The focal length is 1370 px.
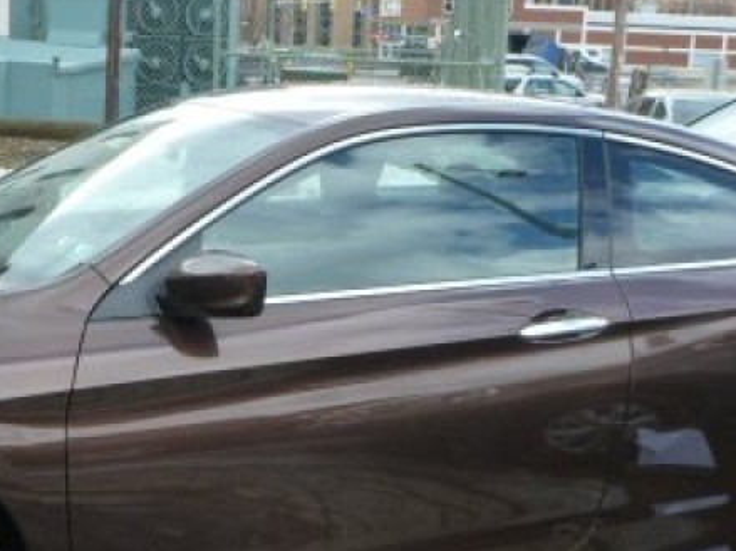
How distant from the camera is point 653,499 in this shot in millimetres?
3671

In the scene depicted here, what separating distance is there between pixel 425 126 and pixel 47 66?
11.5m

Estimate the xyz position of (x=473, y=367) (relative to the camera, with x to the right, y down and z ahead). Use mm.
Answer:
(256, 227, 3405)

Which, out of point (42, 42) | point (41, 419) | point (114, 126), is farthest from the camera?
point (42, 42)

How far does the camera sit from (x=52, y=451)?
9.77 ft

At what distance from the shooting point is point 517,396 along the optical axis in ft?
11.3

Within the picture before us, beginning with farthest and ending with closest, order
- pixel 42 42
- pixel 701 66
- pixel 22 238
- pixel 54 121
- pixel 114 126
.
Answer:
pixel 701 66
pixel 42 42
pixel 54 121
pixel 114 126
pixel 22 238

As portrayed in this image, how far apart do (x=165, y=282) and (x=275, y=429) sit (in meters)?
0.43

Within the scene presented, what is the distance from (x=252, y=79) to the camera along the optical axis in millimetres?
14092

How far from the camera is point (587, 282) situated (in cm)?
362

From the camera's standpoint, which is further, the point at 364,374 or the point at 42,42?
the point at 42,42

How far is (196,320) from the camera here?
316 cm

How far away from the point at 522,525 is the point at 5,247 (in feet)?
4.94

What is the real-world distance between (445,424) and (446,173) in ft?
2.26

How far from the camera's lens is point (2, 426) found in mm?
2942

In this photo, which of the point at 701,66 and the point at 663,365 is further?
the point at 701,66

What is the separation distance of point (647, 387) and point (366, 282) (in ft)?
2.61

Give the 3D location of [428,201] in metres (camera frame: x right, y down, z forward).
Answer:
(0.15, -0.19, 3.59)

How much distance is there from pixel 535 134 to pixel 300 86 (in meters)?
0.86

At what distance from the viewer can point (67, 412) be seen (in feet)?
9.82

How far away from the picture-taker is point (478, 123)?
12.1ft

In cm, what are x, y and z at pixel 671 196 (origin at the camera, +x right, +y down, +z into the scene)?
(82, -21, 385)

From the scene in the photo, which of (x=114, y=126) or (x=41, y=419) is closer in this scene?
(x=41, y=419)
